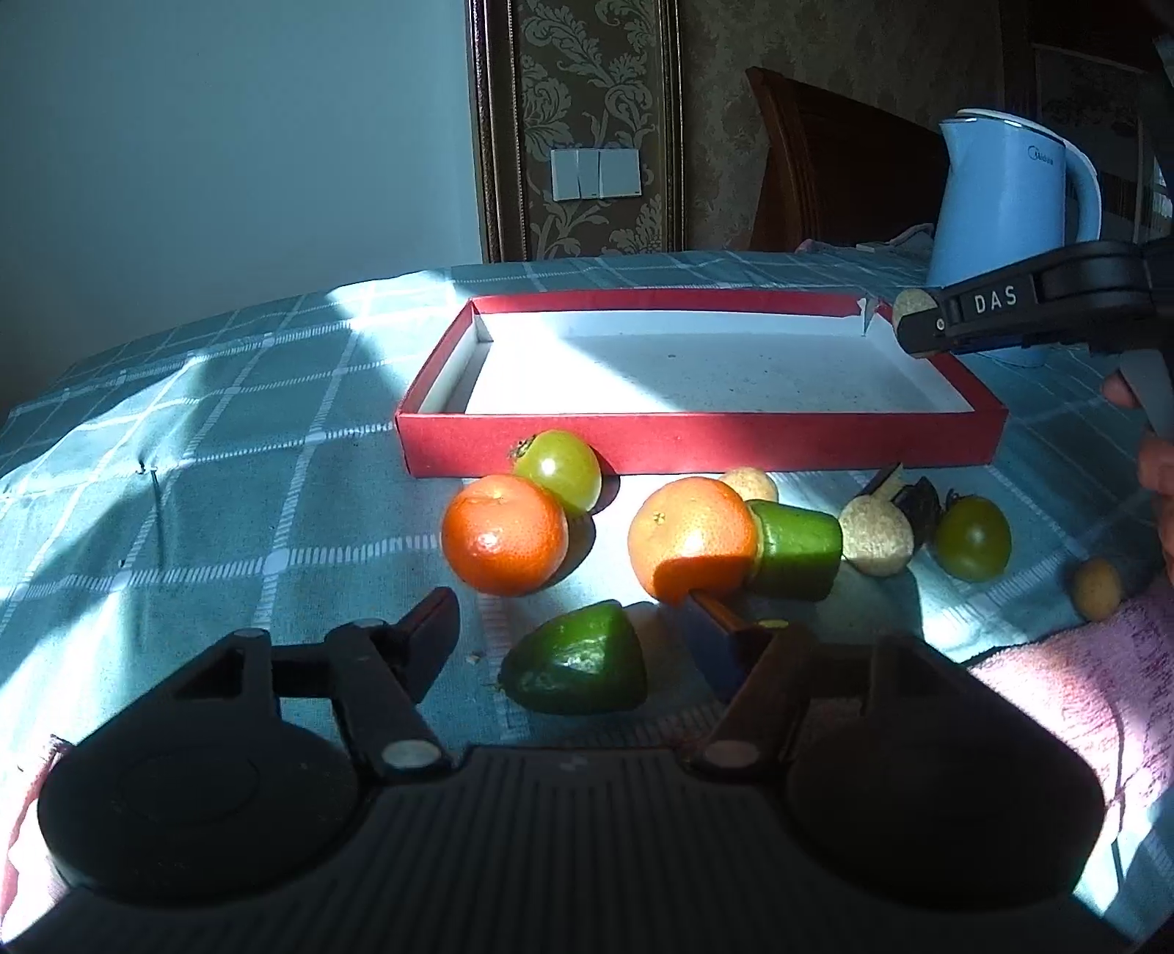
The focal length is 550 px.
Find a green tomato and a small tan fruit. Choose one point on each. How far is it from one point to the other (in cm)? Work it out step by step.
Green tomato: at (556, 461), depth ≈ 21.0 cm
Small tan fruit: at (756, 481), depth ≈ 20.1 cm
Difference across the image ≈ 7.6 cm
Depth difference = 21.0 − 20.1 = 0.9 cm
Distance = √(difference across the image² + depth difference²) = √(7.6² + 0.9²) = 7.7 cm
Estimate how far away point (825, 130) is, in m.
0.99
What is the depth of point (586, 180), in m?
0.83
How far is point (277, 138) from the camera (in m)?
0.62
